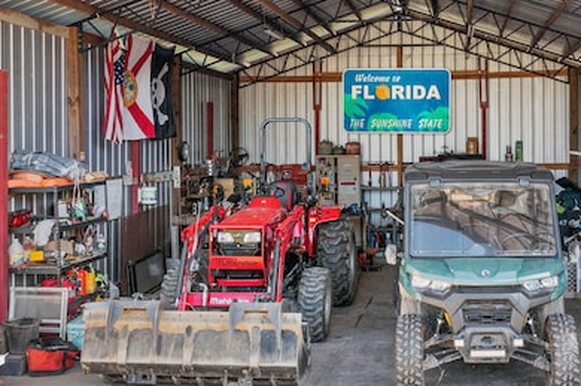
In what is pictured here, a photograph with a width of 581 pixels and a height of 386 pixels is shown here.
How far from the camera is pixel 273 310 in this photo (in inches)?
250

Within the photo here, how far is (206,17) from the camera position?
12.1 meters

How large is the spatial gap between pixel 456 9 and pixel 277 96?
4556mm

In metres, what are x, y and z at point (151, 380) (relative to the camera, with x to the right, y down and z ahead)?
(-1.18, 1.59, 6.59)

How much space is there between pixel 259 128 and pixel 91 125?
6664 mm

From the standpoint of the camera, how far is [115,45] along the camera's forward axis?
1028 centimetres

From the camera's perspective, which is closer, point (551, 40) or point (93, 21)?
point (93, 21)

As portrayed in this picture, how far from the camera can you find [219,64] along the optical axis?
1577cm

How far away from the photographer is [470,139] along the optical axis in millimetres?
15686

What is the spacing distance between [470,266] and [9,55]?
5.58 metres

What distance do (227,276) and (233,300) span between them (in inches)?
27.7

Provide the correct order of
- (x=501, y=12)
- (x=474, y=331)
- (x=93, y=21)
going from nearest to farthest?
1. (x=474, y=331)
2. (x=93, y=21)
3. (x=501, y=12)

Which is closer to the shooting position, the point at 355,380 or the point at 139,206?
the point at 355,380

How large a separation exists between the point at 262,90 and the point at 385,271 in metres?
5.68

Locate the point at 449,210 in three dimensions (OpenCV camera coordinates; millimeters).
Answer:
(1366, 154, 6457)

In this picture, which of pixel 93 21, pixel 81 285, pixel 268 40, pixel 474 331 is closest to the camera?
pixel 474 331

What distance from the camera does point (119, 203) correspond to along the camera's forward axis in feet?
35.8

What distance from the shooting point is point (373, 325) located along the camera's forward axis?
29.4ft

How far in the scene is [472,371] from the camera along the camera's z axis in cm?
690

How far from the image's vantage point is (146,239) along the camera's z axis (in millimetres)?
12009

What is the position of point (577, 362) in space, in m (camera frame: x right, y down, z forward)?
(2.24, 1.33, 5.83)

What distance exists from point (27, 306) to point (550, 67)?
11.6 meters

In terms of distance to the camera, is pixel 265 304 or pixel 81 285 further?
pixel 81 285
